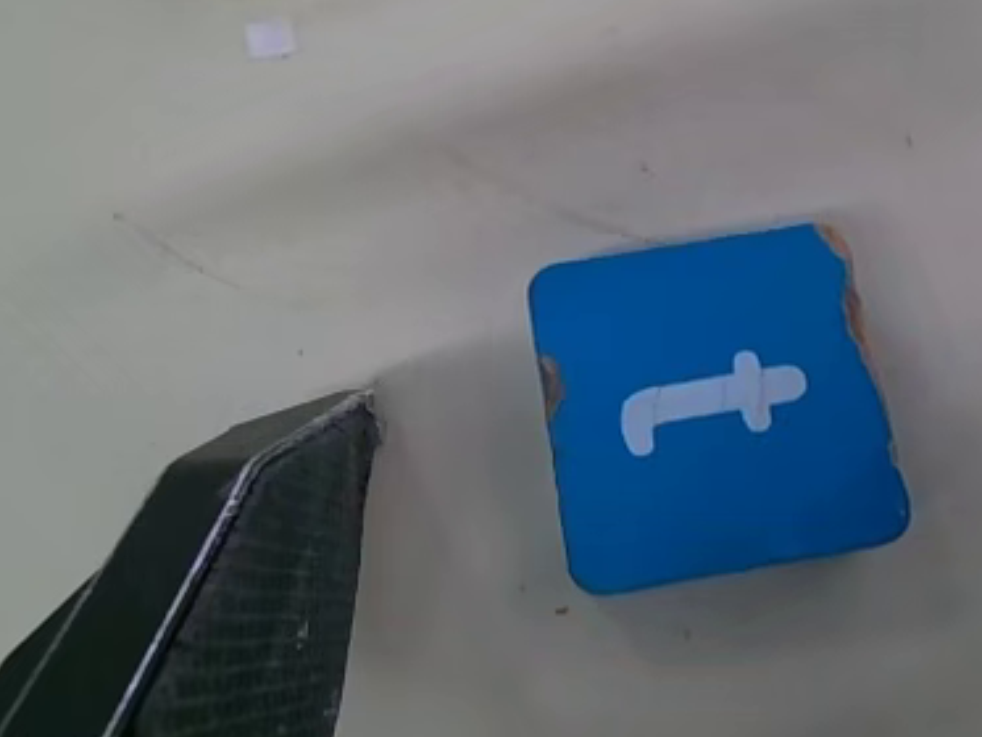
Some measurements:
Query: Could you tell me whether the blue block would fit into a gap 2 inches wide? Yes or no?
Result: Yes
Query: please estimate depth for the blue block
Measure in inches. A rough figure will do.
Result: It's about 4 inches away.
